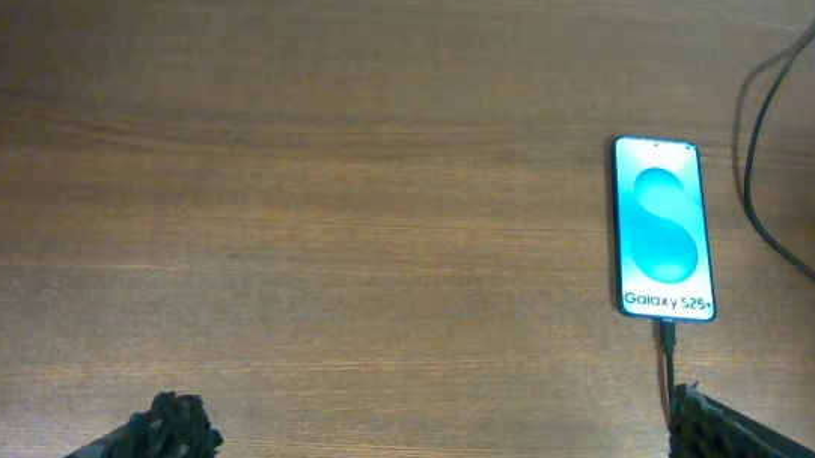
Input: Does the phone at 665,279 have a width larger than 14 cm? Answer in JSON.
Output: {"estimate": false}
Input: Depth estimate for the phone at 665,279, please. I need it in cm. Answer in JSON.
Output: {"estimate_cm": 37.8}
